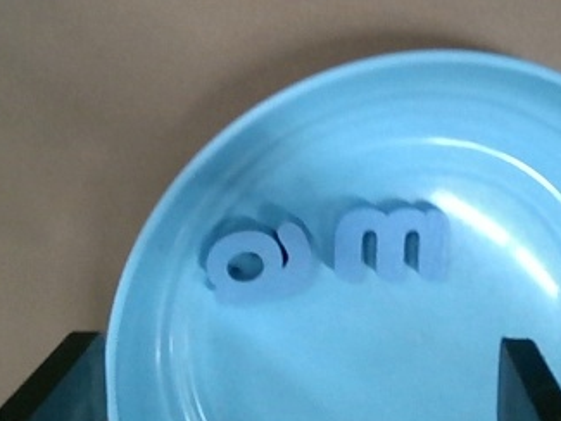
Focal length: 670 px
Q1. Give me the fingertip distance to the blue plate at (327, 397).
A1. roughly 0.066 m

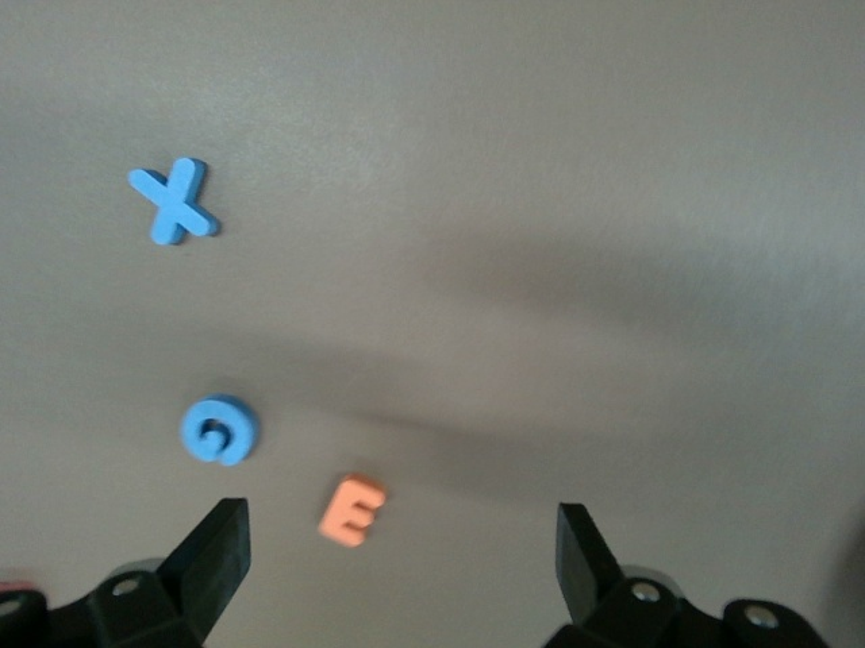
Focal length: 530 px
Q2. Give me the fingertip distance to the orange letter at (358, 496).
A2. roughly 0.080 m

